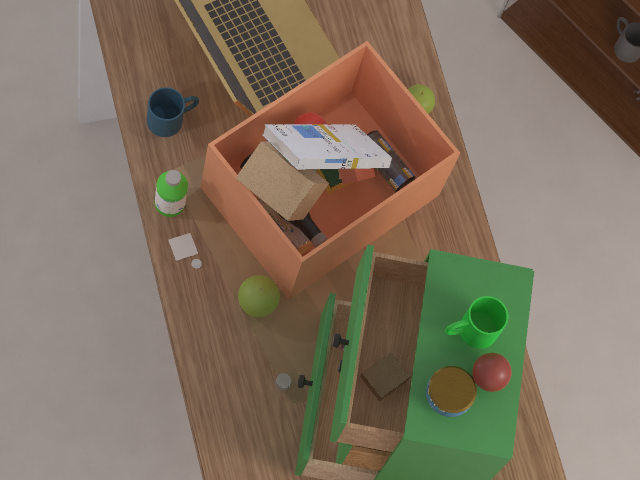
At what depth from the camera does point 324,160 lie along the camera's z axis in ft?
11.117

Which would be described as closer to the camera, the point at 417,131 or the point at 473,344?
the point at 473,344

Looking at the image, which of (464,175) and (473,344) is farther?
(464,175)

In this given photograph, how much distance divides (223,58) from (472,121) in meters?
1.100

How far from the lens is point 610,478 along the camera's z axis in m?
4.339

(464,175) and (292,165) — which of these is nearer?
(292,165)

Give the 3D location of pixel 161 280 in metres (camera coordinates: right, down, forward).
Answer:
(-0.319, 0.082, 3.575)

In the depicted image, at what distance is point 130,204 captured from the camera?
4.432 m

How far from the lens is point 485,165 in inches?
181.02

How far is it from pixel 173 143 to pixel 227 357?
0.475 m

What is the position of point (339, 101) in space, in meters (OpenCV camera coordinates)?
(0.041, -0.294, 3.765)

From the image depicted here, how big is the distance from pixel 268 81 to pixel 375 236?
41.1cm

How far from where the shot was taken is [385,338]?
328.0cm

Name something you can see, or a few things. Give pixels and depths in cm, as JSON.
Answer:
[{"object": "book", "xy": [326, 146], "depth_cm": 344.0}, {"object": "box", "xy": [385, 376], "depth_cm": 322.9}]

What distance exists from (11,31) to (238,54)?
1.017 metres

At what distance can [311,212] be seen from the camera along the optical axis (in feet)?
12.028

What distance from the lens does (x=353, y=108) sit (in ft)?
12.348

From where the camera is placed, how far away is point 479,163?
459.8 cm
